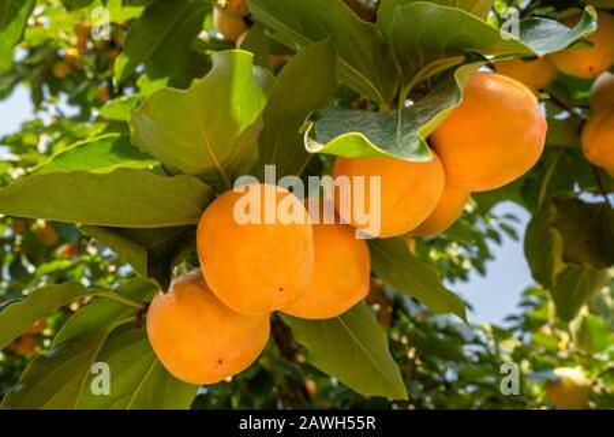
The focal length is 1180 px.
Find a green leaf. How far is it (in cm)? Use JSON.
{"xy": [388, 124], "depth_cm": 62.6}
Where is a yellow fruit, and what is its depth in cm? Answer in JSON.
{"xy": [257, 249], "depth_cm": 61.7}
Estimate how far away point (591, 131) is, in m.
0.889
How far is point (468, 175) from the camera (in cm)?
65.0
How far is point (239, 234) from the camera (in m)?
0.618
